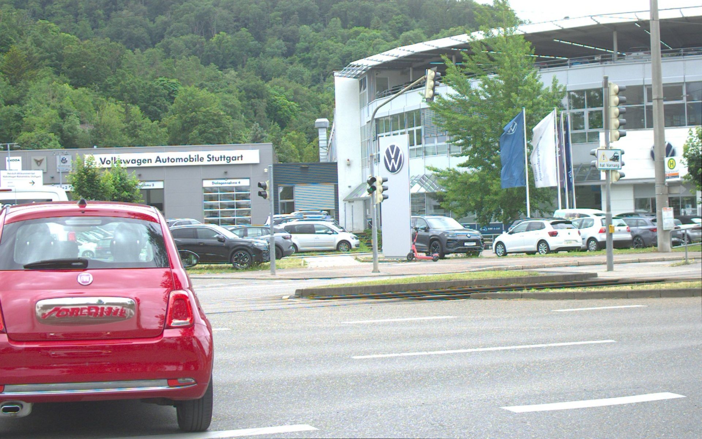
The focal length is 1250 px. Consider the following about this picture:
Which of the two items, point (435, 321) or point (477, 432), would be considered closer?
point (477, 432)

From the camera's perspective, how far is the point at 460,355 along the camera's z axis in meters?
12.4

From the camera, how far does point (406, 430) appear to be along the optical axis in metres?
8.39

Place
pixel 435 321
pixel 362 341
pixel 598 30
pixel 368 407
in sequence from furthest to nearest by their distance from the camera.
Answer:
pixel 598 30
pixel 435 321
pixel 362 341
pixel 368 407

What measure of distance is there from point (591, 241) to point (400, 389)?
39213mm

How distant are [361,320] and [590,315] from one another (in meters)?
3.00

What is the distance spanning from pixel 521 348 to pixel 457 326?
251 cm

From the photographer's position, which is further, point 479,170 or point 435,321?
point 479,170

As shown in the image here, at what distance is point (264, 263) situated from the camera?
4242cm

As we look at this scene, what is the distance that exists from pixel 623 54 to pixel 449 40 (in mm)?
11373

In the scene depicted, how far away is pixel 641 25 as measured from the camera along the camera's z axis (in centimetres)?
7571

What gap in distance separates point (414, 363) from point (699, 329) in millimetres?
4325

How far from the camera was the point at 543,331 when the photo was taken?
14.4 m

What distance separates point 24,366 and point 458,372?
4.89 m

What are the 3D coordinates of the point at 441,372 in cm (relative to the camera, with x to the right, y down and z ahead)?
(82, 139, 1111)

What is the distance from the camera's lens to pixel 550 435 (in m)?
8.21

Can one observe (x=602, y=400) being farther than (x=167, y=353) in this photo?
Yes

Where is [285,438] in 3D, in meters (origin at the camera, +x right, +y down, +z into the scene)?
(-0.41, 1.43, 8.10)

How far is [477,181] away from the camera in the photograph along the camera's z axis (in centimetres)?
6800

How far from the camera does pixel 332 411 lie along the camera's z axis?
9348mm

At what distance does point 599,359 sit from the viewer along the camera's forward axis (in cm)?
1205

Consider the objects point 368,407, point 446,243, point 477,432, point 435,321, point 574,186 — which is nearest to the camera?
point 477,432

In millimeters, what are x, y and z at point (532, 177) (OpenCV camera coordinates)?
(9545, -1937, 64985)
